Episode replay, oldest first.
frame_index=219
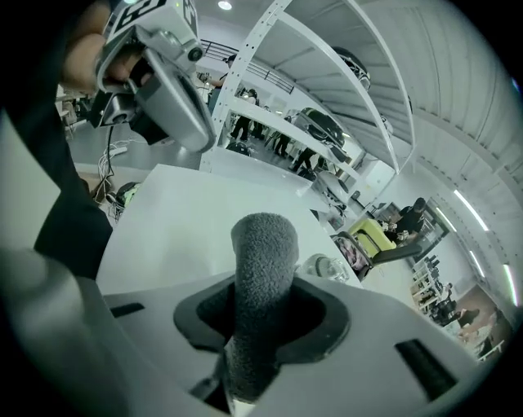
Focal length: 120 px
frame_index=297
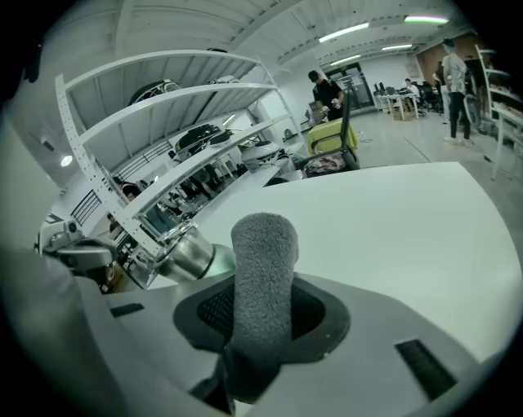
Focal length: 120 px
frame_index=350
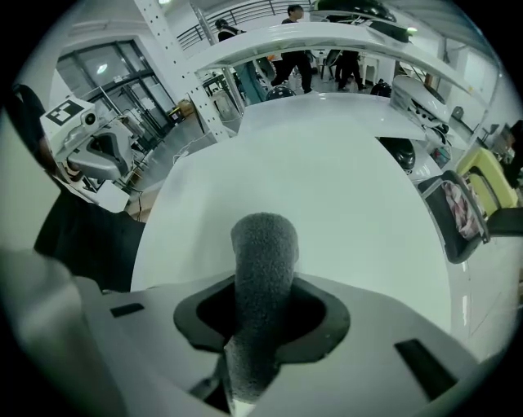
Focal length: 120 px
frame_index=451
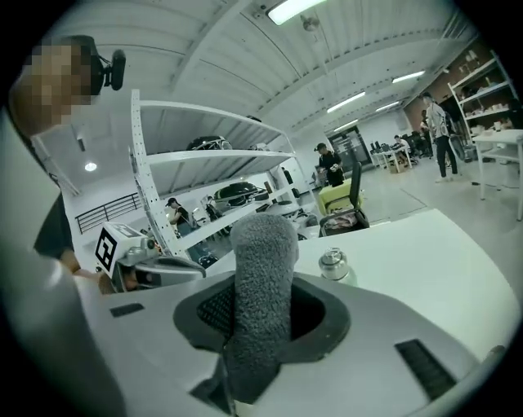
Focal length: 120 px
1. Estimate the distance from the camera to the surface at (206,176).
110.1 cm
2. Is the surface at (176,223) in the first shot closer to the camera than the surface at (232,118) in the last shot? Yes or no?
yes
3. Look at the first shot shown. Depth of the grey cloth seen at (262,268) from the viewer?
6.9 cm
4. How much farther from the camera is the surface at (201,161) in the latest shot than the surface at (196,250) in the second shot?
66.2 cm
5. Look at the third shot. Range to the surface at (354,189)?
16.4 cm
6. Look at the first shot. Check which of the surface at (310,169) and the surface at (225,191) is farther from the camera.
the surface at (310,169)
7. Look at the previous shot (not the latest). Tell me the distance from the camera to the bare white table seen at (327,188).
17.9 cm
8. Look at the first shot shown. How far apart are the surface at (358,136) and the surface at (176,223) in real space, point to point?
179.7 cm
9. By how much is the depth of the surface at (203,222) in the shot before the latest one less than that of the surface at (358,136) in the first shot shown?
89.3 cm
